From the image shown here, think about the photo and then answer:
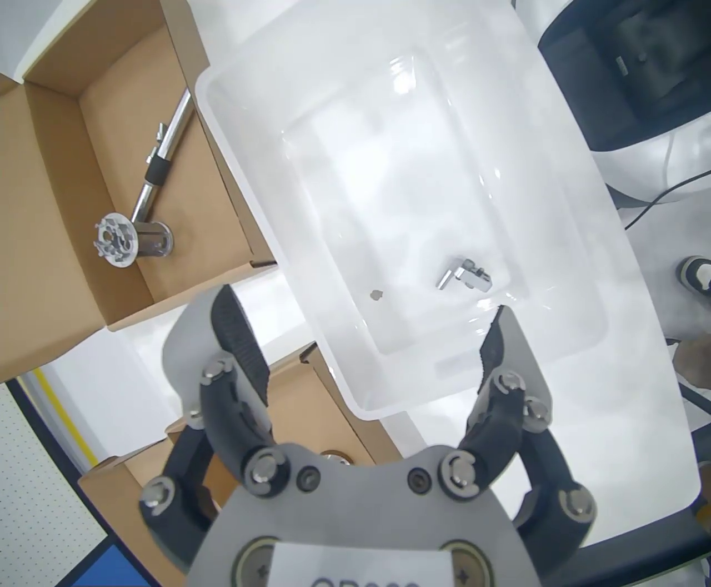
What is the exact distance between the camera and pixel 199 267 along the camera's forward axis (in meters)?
0.314

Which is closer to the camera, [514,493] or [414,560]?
[414,560]

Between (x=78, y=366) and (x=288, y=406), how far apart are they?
4.984 feet

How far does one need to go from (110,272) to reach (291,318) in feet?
0.766

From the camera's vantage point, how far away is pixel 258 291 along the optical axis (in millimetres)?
313

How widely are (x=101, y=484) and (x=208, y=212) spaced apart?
1.425ft

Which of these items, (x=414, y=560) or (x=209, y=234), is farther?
(x=209, y=234)

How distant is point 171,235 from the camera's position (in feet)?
1.023

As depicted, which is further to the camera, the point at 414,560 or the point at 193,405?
the point at 193,405

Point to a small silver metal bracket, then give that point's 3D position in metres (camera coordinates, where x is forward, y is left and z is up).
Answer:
(465,275), at (0.258, -0.110, 0.020)

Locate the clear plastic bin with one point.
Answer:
(548,289)

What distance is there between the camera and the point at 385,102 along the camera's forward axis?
0.248m

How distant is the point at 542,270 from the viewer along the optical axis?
0.826 ft

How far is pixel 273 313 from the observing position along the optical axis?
315 mm

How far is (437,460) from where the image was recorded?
62 mm

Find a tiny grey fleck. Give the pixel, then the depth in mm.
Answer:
(376, 294), 286 mm

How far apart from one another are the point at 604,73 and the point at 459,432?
2.147ft

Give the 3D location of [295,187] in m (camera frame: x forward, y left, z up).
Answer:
(0.279, 0.060, 0.115)

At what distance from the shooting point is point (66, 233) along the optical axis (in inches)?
10.92

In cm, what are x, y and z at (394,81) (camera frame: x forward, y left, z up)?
(24.3, -4.0, 20.2)
